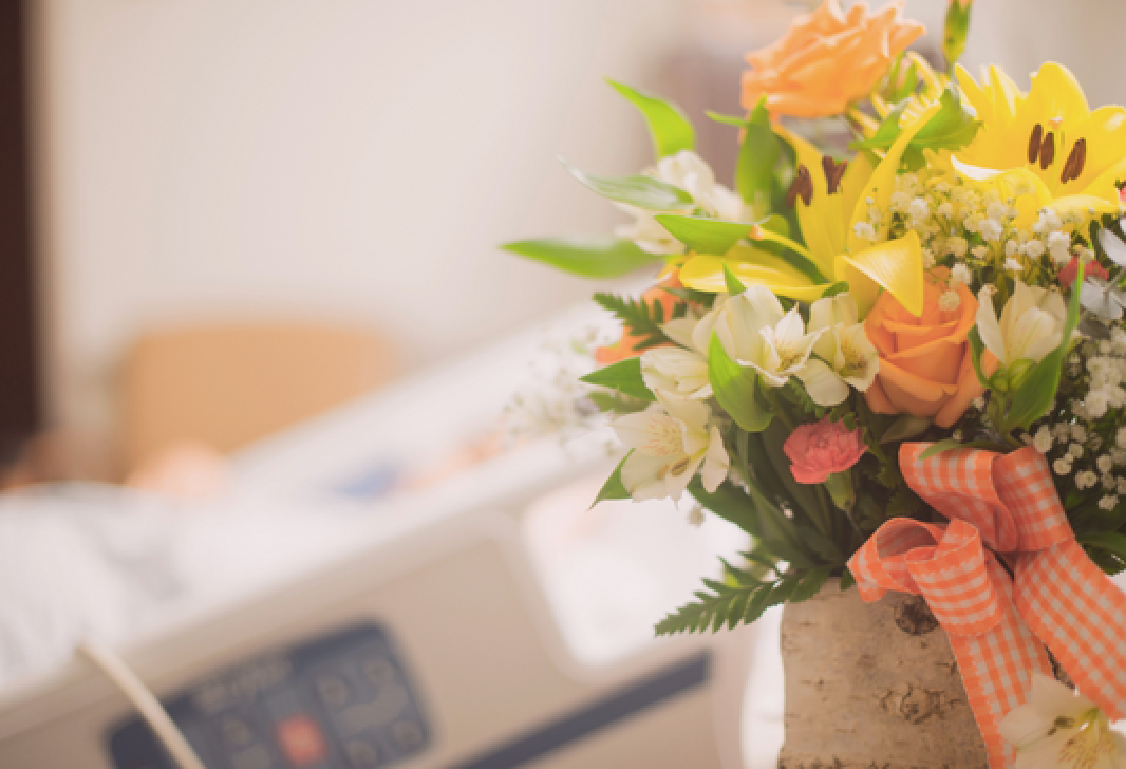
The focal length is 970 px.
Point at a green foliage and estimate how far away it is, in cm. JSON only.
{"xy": [742, 601], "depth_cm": 40.6}
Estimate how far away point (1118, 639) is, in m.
0.351
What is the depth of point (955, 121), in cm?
37.4
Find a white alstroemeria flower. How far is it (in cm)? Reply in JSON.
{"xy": [691, 184], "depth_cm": 41.8}
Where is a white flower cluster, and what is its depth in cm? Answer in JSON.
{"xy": [979, 227], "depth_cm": 34.8}
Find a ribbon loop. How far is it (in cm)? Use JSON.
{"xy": [958, 582], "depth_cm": 35.9}
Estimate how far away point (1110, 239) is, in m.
0.354
